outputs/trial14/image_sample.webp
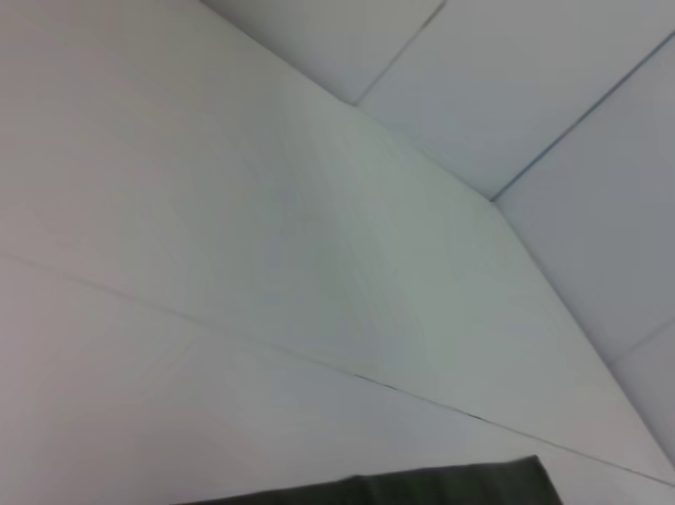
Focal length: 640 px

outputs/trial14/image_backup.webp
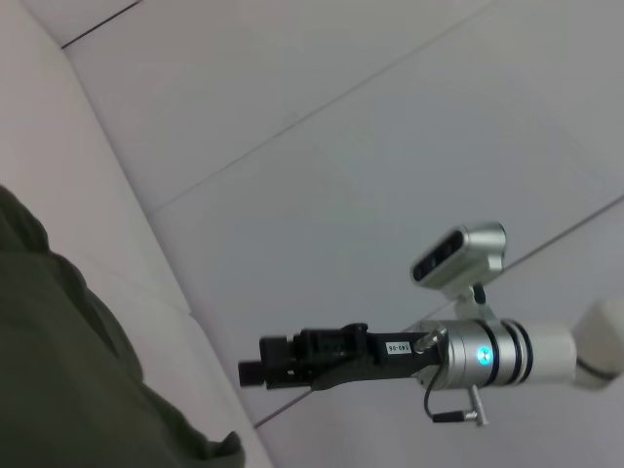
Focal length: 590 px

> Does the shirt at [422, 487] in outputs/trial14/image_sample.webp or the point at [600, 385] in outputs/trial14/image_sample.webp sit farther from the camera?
The point at [600, 385] in outputs/trial14/image_sample.webp
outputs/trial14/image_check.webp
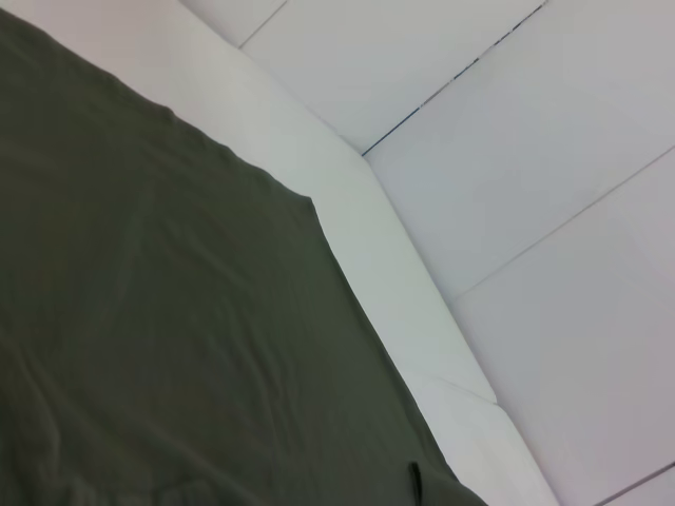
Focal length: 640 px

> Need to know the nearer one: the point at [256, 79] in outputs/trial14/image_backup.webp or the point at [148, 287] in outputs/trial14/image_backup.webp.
The point at [148, 287] in outputs/trial14/image_backup.webp
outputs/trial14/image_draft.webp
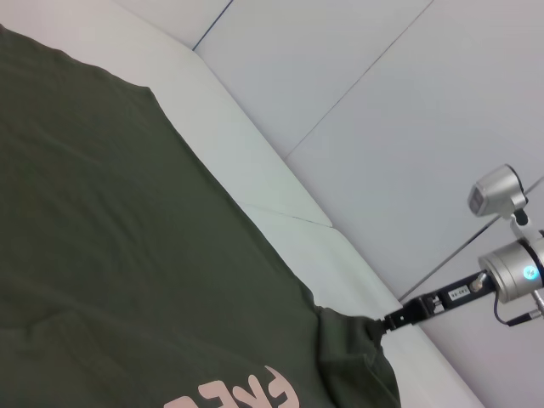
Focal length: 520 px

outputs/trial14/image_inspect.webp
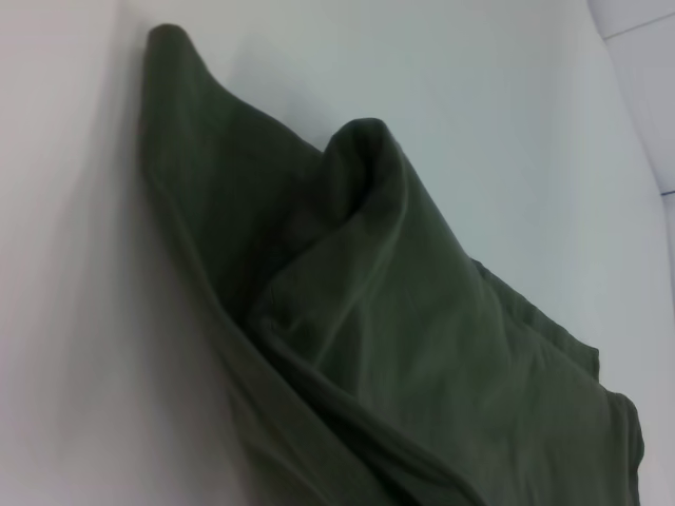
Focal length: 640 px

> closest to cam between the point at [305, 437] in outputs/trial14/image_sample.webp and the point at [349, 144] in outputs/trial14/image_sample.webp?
The point at [305, 437] in outputs/trial14/image_sample.webp
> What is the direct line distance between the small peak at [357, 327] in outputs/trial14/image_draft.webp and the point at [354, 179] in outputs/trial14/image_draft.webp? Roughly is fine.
513 millimeters
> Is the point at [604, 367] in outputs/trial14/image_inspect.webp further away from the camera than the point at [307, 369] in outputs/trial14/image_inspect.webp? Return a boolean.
True
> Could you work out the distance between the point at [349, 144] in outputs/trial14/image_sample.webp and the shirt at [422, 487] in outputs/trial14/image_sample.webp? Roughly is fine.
535 millimeters
